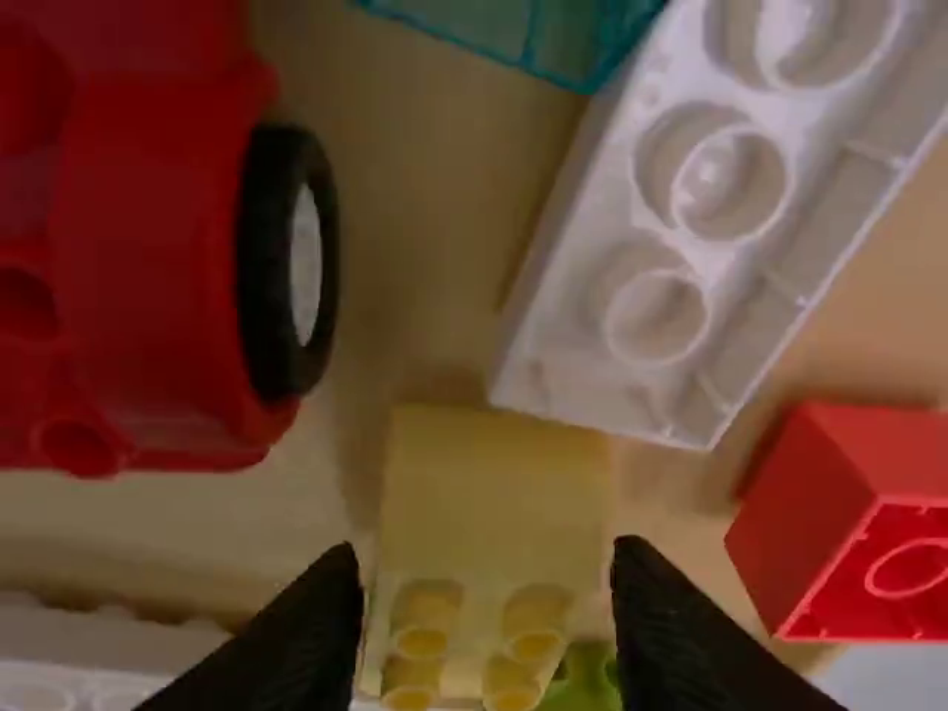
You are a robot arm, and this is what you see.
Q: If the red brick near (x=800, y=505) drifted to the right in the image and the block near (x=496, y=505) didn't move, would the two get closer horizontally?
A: no
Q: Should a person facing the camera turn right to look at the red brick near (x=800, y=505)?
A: no
